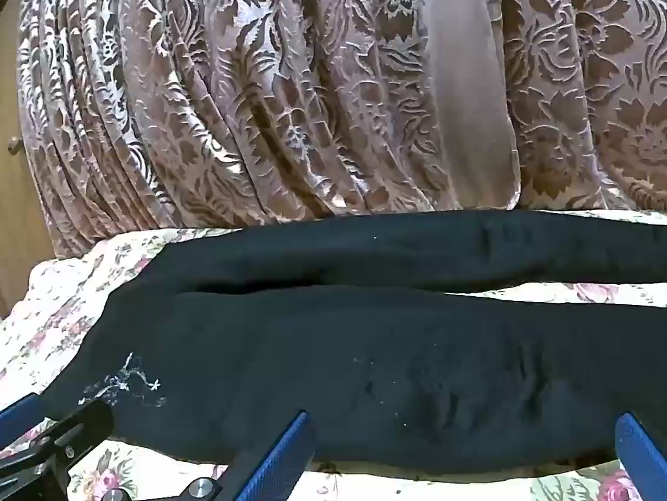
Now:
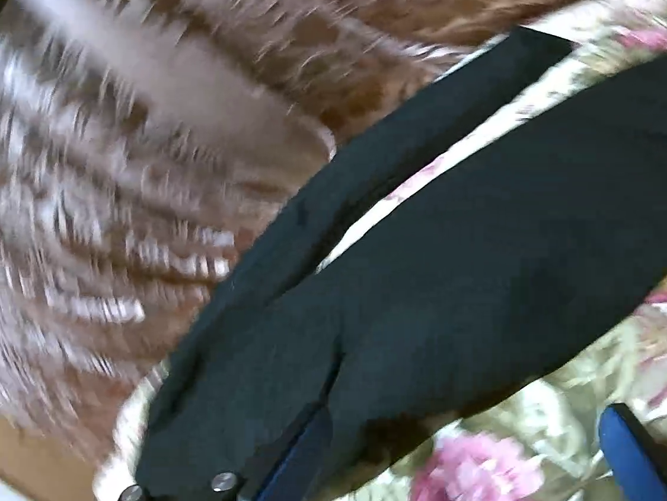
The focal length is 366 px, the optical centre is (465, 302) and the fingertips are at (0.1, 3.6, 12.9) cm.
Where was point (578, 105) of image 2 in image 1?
out of view
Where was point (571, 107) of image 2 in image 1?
out of view
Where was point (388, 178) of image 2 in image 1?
[574, 271]
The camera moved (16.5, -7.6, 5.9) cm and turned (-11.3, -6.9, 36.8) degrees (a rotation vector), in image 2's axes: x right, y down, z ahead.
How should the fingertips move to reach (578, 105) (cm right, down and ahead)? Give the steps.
Match in image 1: out of view, so can't triangulate
Estimated depth ≈ 20.5 cm
Right of the camera ≈ 7.3 cm
Down from the camera ≈ -12.7 cm
From the fingertips = (right, down, depth) − fingertips = (7.3, -12.7, 20.5) − (0.1, 3.6, 12.9) = (7.2, -16.3, 7.6) cm
Between the fingers? no
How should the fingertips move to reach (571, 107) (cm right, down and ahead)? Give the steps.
Match in image 1: out of view, so can't triangulate
Estimated depth ≈ 20.9 cm
Right of the camera ≈ 7.0 cm
Down from the camera ≈ -12.8 cm
From the fingertips = (right, down, depth) − fingertips = (7.0, -12.8, 20.9) − (0.1, 3.6, 12.9) = (6.9, -16.4, 8.0) cm
Between the fingers? no
